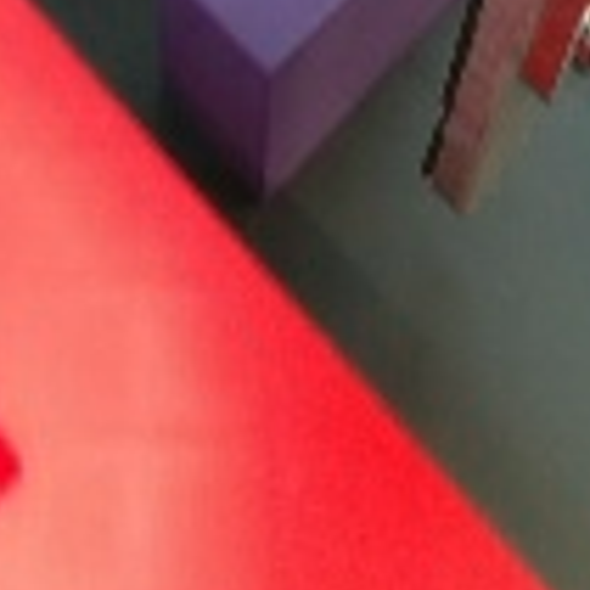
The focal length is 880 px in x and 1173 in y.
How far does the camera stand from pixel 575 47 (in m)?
0.12

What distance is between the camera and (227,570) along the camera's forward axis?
0.09 metres

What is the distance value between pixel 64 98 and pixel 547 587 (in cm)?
9.4

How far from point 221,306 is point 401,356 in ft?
0.21

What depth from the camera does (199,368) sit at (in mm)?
96

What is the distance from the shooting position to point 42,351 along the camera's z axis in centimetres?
9.6

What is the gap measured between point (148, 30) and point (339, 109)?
0.04 m

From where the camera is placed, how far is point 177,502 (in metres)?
0.09

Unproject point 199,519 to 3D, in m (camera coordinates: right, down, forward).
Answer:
(-0.010, 0.017, 0.091)

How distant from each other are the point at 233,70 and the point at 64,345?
0.213 ft

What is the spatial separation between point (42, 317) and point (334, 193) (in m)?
0.08

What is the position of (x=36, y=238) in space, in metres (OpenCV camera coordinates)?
(-0.030, -0.005, 0.101)

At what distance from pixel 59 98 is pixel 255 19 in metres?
0.05

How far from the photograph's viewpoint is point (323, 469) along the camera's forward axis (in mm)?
93

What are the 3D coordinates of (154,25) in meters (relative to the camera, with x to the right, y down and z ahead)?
(-0.030, -0.043, 0.182)

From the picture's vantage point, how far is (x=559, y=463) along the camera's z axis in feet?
0.50

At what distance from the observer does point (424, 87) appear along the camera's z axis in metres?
0.18

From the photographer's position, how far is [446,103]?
136mm
